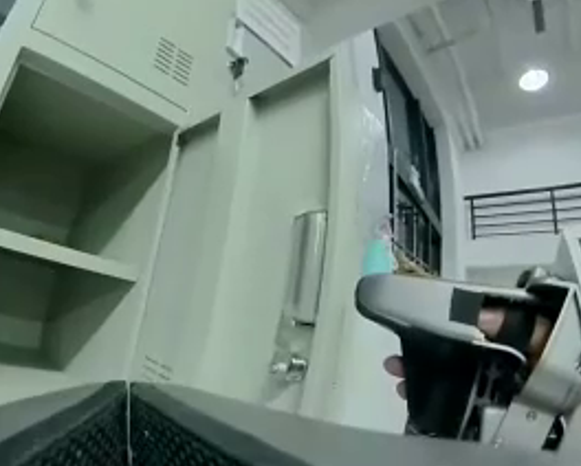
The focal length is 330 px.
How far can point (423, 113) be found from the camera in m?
6.113

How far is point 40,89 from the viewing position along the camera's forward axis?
32.8 cm

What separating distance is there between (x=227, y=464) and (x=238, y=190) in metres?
0.291

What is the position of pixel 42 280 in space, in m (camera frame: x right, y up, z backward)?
(-0.534, -0.116, -0.594)

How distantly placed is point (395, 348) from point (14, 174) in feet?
3.526

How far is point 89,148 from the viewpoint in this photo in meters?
0.540

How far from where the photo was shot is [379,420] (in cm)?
93.9

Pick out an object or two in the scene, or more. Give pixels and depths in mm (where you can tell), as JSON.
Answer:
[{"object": "shelves", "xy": [9, 267], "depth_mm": 532}, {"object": "door", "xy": [273, 251]}]

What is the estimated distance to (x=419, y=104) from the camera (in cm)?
587.1

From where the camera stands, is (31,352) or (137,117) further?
(31,352)

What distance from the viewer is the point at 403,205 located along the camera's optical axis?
4.261 meters

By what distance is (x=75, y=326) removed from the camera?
49.2cm

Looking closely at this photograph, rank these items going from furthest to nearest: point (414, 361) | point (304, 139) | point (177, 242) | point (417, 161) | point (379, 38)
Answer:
point (417, 161)
point (379, 38)
point (177, 242)
point (304, 139)
point (414, 361)

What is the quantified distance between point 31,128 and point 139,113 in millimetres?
264

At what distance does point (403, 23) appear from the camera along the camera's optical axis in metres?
4.526

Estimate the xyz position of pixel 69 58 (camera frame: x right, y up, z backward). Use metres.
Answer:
(-0.240, 0.215, -0.302)

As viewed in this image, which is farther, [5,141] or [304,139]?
[5,141]

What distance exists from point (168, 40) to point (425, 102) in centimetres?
624.9
